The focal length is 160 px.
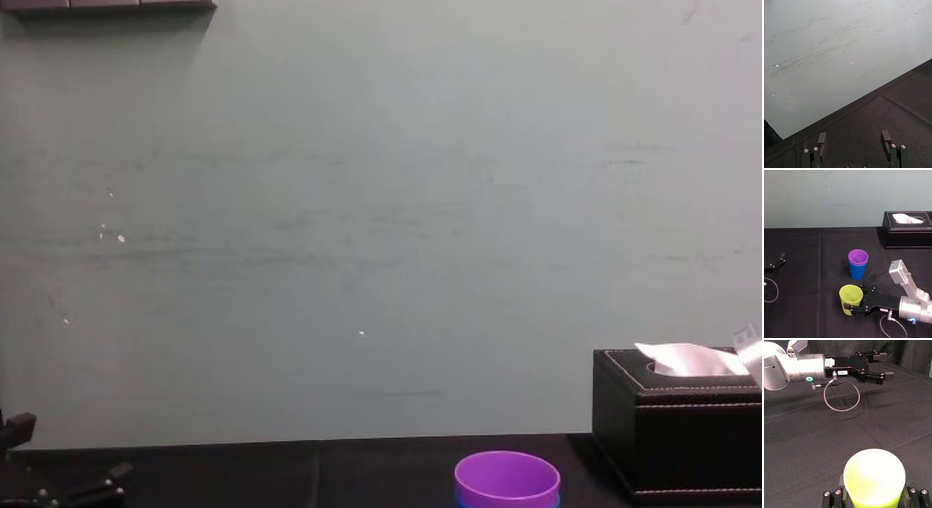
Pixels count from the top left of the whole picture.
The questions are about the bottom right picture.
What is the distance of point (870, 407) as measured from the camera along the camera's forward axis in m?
0.44

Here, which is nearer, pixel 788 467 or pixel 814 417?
pixel 788 467

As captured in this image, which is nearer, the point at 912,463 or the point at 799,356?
the point at 912,463

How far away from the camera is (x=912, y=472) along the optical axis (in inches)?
9.47

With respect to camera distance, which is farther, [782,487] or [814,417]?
[814,417]

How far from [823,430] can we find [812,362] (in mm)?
148

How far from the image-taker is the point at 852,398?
498 millimetres

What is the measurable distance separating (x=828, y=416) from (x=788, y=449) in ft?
0.44

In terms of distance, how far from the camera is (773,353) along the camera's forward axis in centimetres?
33.3

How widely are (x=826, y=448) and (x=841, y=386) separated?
329 mm

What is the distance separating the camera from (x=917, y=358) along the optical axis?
0.78 m

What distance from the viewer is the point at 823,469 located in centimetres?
27.5

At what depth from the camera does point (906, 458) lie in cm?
26.6

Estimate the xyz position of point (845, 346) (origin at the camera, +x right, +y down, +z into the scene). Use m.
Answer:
(-0.009, -0.354, 0.743)

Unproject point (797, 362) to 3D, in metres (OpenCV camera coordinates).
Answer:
(-0.102, -0.125, 0.341)

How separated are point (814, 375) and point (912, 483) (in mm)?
285

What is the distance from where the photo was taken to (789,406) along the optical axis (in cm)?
50.8
